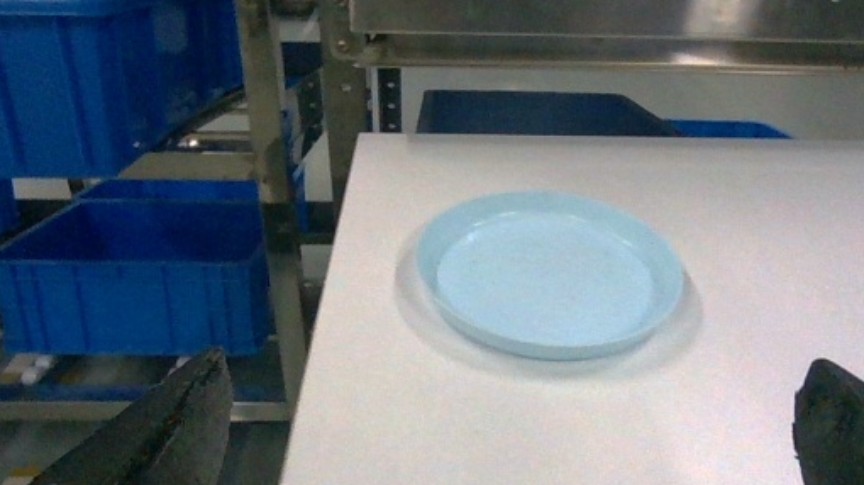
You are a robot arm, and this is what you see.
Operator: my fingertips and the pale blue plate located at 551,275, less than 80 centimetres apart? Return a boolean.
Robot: True
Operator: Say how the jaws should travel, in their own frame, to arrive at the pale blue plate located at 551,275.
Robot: Right: 5.6 centimetres, down: 20.7 centimetres, forward: 32.2 centimetres
